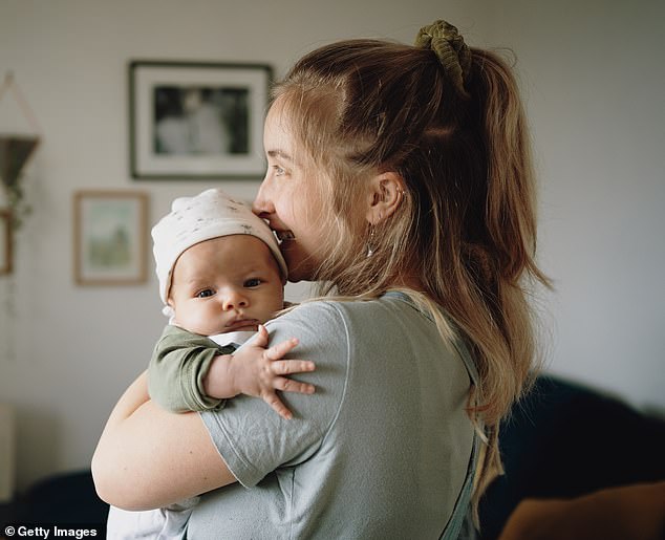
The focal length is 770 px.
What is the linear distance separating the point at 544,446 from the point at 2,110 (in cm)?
282

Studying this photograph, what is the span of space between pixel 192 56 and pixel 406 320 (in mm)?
3186

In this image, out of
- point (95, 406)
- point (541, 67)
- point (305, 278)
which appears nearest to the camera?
point (305, 278)

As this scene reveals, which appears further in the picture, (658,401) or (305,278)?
(658,401)

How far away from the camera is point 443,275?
3.34 feet

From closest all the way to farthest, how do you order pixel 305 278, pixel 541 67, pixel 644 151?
pixel 305 278 → pixel 644 151 → pixel 541 67

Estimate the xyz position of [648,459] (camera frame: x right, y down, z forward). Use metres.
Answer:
(0.94, 0.56, 2.30)

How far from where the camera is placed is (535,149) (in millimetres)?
2953

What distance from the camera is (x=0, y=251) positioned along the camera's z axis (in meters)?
3.64

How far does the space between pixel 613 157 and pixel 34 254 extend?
2.61 meters

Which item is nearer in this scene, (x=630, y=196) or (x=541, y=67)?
(x=630, y=196)

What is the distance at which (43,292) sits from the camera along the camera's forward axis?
369 cm

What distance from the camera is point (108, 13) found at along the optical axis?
3686 millimetres

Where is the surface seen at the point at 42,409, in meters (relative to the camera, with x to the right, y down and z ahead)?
(-1.40, 0.67, 3.73)

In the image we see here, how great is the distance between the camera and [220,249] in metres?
1.14

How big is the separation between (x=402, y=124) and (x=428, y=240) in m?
0.16

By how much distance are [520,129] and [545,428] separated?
1769 mm

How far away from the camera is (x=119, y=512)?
112 centimetres

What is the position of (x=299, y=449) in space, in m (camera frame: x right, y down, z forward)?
(-0.04, 0.19, 0.83)

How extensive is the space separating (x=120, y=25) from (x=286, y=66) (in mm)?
817

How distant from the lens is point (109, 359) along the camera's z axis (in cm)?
376

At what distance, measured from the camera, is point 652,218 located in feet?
7.95
